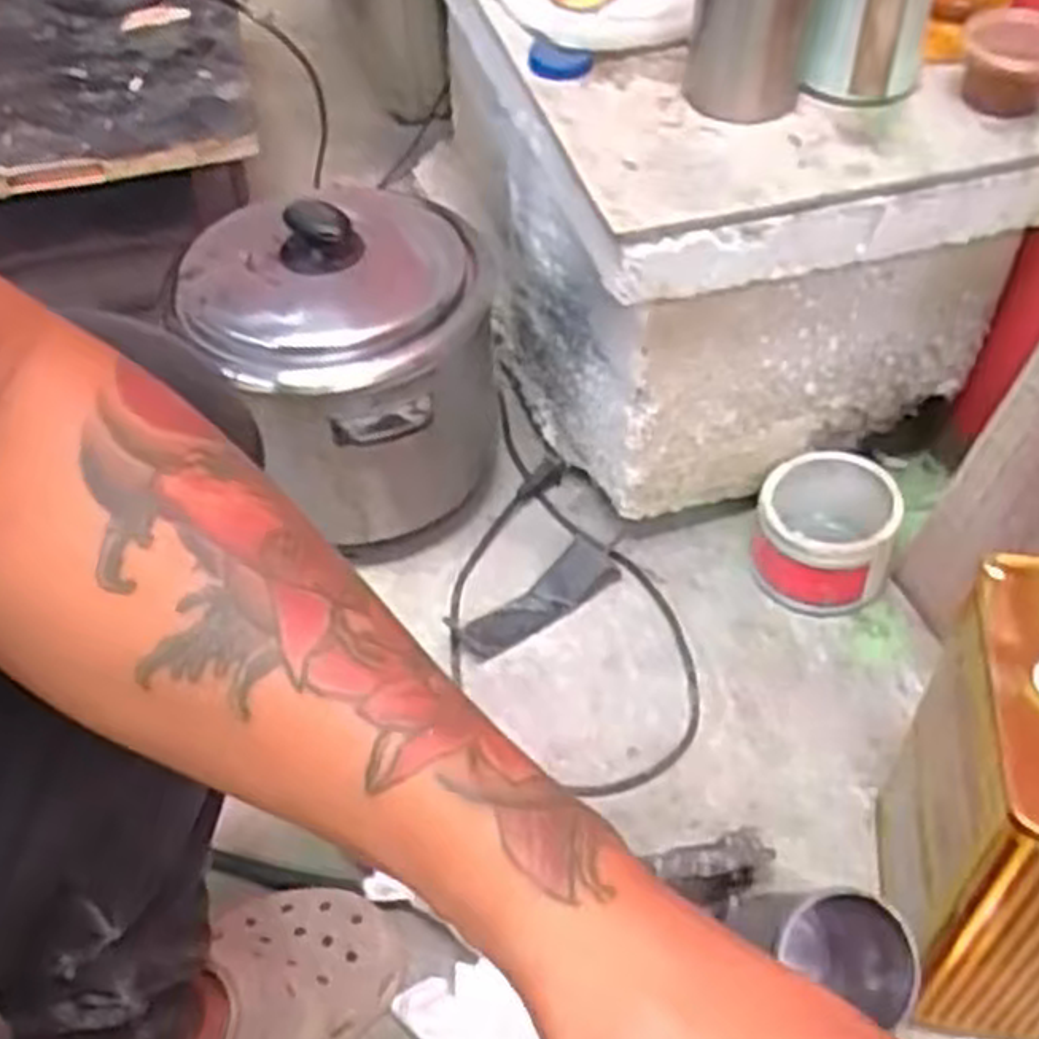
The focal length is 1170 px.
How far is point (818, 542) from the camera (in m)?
0.877
